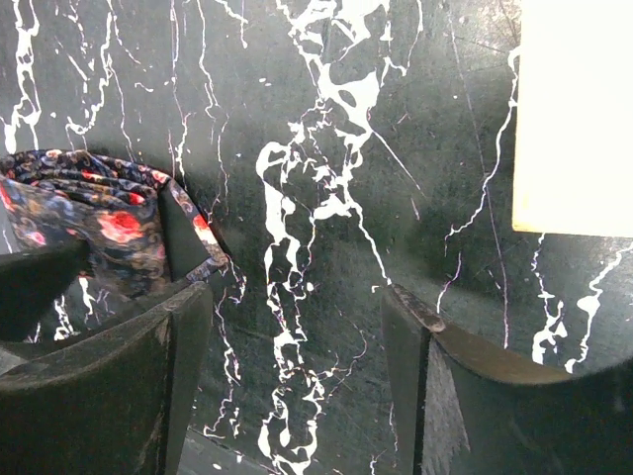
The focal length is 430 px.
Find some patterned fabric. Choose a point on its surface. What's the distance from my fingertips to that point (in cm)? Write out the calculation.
Where the fingertips would meet: pixel (293, 292), depth ≈ 14.9 cm
Patterned fabric: pixel (78, 195), depth ≈ 22.2 cm
Ahead = object depth − fingertip depth = 22.2 − 14.9 = 7.3 cm
Right of the fingertips ≈ -11.6 cm
Down from the fingertips ≈ -4.2 cm
Total distance = √(ahead² + right² + down²) = √(7.3² + (-11.6)² + (-4.2)²) = 14.3 cm
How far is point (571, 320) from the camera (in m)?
0.169
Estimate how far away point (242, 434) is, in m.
0.286
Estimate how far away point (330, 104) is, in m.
0.186
